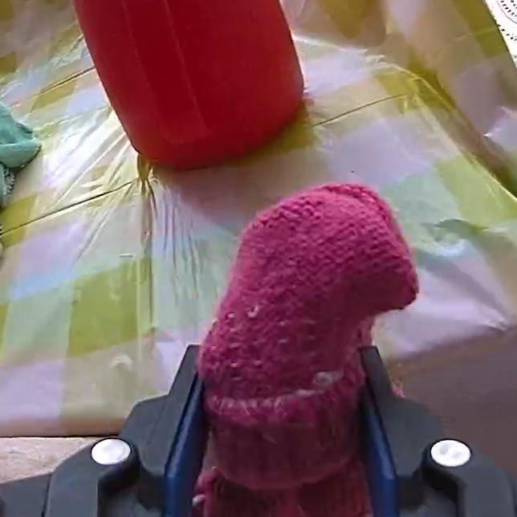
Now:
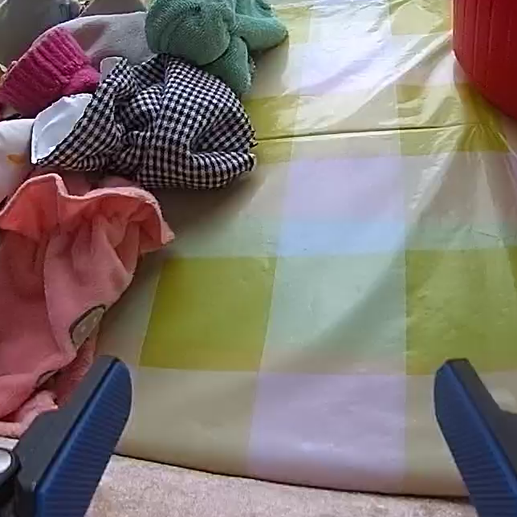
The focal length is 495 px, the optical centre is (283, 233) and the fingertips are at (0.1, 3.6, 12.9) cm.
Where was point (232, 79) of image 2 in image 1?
out of view
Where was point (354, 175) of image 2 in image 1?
[56, 239]
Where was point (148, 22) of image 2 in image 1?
out of view
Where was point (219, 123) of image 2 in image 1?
out of view
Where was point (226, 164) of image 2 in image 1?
out of view
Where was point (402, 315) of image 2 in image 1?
[68, 320]
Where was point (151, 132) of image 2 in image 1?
out of view
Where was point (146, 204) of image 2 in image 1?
out of view
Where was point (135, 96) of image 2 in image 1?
out of view
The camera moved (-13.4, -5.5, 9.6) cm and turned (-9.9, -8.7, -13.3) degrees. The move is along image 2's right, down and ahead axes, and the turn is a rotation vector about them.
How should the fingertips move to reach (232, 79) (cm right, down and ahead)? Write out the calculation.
Same point in image 1: out of view, so can't triangulate
Depth ≈ 27.8 cm
Right of the camera ≈ -3.0 cm
Down from the camera ≈ -8.9 cm
From the fingertips = (right, down, depth) - fingertips = (-3.0, -8.9, 27.8) - (0.1, 3.6, 12.9) = (-3.1, -12.5, 14.9) cm
Would closing now pinch that exact spot? no
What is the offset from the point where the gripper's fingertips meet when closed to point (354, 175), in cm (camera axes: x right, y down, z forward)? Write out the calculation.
Same point in image 1: (56, 239)
Lens distortion: too large to triangulate
Depth ≈ 23.8 cm
Right of the camera = (x - centre x) · depth / focal length = (354 - 283) · 23.8 / 495 = 3.4 cm
Down from the camera = (y - centre y) · depth / focal length = (175 - 233) · 23.8 / 495 = -2.8 cm
From the fingertips = (right, down, depth) - fingertips = (3.4, -2.8, 23.8) - (0.1, 3.6, 12.9) = (3.3, -6.4, 10.9) cm
Would closing now pinch that exact spot? no
